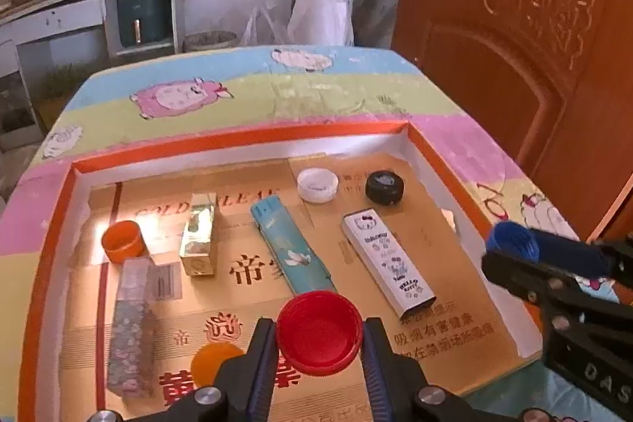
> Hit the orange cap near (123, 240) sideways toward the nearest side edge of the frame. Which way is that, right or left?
left
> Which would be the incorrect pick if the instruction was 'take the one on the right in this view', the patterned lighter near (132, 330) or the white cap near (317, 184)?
the patterned lighter
